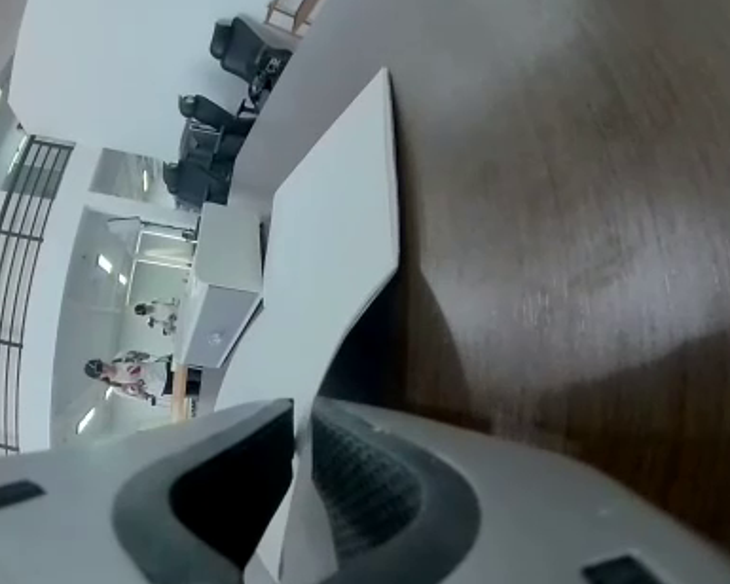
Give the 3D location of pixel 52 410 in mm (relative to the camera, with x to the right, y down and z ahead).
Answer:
(-4041, 1799, 2315)

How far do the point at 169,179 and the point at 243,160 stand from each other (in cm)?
236.9

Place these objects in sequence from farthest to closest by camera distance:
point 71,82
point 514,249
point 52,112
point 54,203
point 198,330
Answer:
point 54,203
point 52,112
point 71,82
point 198,330
point 514,249

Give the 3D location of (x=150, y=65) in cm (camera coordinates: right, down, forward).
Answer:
(-203.7, -228.4, 180.6)

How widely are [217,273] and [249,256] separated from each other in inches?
2.05

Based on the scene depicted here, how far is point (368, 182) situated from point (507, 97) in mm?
88

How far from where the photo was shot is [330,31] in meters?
0.272

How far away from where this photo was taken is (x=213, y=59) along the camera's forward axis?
194.8 cm

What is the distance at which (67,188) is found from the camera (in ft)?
8.219

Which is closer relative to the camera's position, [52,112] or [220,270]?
[220,270]

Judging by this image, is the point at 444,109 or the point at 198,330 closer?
the point at 444,109

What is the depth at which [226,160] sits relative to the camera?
249.7cm

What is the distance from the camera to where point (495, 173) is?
11.2 centimetres

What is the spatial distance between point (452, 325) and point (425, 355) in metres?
0.020

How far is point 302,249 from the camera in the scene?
0.225m

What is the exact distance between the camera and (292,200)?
0.275 m

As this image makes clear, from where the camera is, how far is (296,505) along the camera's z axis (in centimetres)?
20.2
